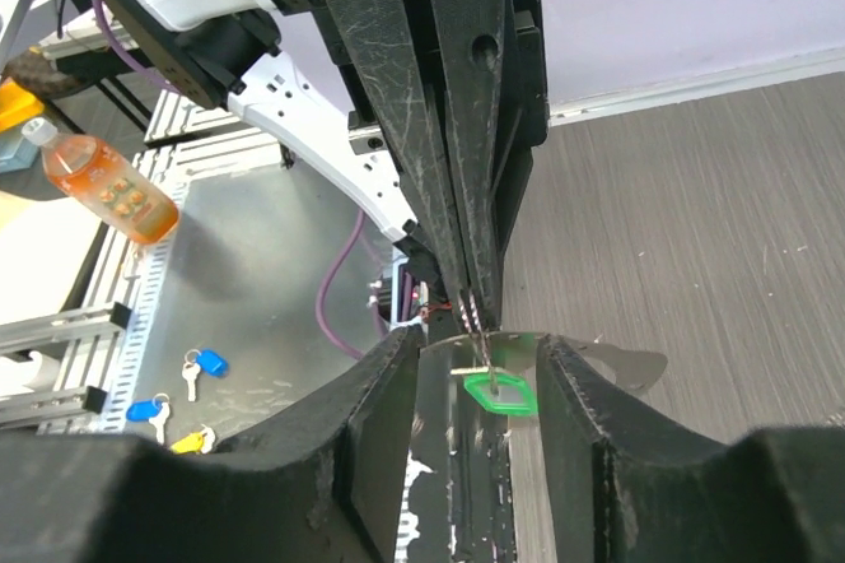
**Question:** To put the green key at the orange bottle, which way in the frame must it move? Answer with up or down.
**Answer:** up

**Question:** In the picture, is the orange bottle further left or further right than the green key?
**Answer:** left

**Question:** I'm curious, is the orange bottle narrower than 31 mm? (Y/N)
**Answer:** N

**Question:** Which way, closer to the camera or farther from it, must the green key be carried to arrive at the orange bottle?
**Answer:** farther

